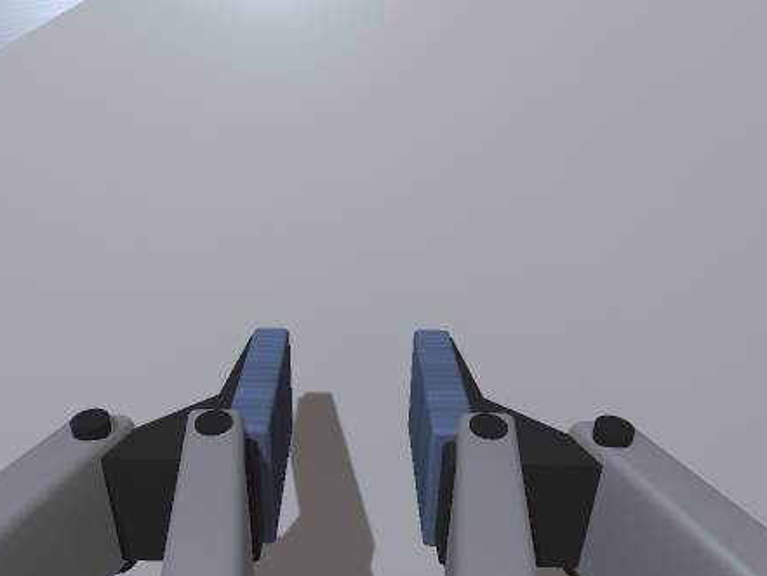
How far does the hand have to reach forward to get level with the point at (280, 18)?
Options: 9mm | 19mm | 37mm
37mm
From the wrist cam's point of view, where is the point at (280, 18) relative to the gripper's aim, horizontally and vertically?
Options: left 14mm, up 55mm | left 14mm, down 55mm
left 14mm, up 55mm
